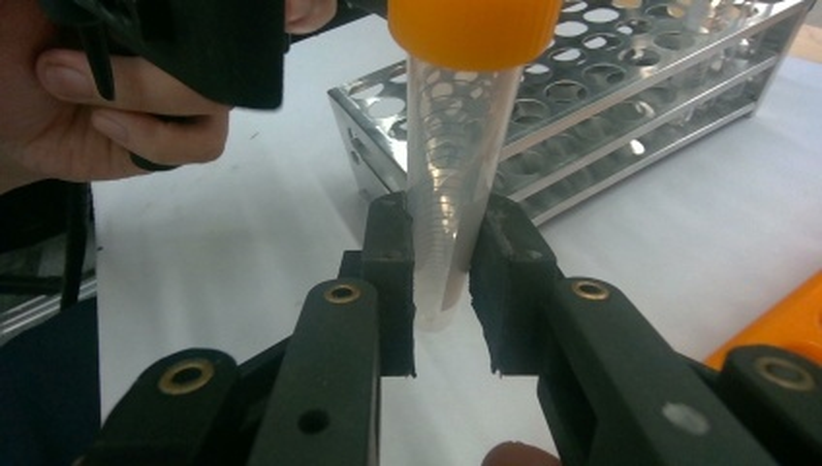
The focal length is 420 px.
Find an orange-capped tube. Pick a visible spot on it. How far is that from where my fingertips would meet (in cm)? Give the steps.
Where the fingertips would meet: pixel (443, 257), depth ≈ 11.2 cm
Orange-capped tube: pixel (464, 33), depth ≈ 5.2 cm
Forward = object depth - fingertip depth = 5.2 - 11.2 = -6.0 cm
Right of the fingertips ≈ -0.2 cm
Down from the fingertips ≈ -3.1 cm
Total distance = sqrt(forward^2 + right^2 + down^2) = sqrt((-6.0)^2 + (-0.2)^2 + (-3.1)^2) = 6.8 cm
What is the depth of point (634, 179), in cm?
25.0
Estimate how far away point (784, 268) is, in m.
0.198
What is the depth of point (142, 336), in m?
0.227
